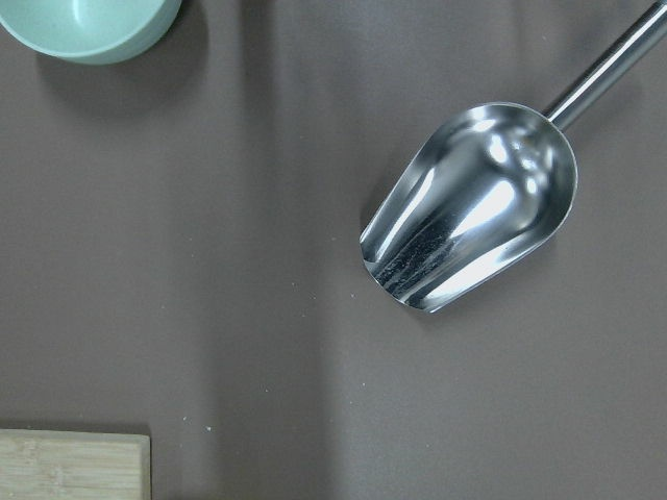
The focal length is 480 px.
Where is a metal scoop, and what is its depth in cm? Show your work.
Pixel: (485, 192)
Opposite edges: (497, 103), (566, 213)
Size in pixels = sqrt((566 - 497)^2 + (213 - 103)^2) = 130 px
Physical size: about 8.0 cm
Depth = focal length * physical size / size in pixels = 480 * 8.0 / 130 = 29.5 cm
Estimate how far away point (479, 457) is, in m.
0.33
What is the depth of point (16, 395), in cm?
36.5
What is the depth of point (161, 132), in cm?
35.8
